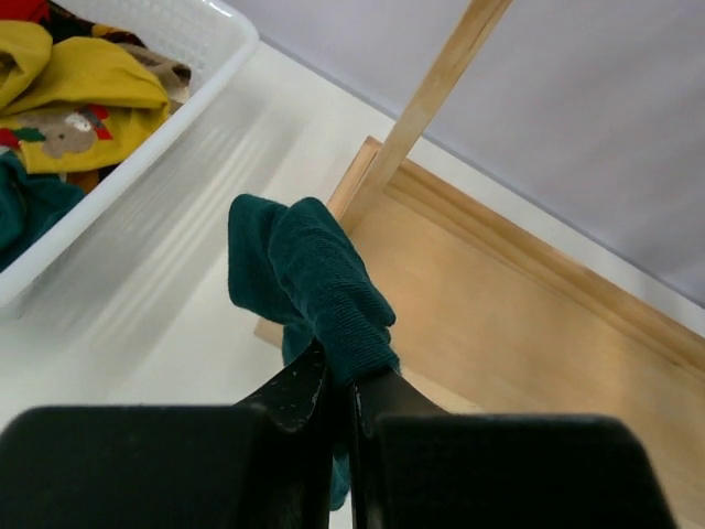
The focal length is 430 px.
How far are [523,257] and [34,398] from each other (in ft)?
1.530

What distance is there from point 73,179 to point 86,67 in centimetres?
8.9

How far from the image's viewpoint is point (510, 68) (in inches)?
19.89

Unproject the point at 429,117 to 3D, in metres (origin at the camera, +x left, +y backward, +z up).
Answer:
(-0.047, -0.262, 0.092)

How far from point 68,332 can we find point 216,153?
219 millimetres

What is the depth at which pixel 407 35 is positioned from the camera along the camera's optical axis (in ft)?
1.704

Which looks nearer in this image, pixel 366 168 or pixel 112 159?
pixel 112 159

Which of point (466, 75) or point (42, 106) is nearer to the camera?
point (42, 106)

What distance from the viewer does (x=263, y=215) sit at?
0.142 m

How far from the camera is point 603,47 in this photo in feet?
1.496

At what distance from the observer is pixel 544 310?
0.493m

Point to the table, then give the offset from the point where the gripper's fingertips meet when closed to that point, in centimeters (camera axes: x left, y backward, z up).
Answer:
(166,342), offset (14.0, -18.3, -3.7)

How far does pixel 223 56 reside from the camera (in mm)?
404

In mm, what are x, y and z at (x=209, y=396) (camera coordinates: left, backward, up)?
(107, -324, -96)

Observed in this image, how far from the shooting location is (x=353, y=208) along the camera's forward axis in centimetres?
34.5

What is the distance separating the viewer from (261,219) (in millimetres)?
142

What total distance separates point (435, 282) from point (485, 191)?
0.618ft

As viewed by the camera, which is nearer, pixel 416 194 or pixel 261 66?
pixel 416 194
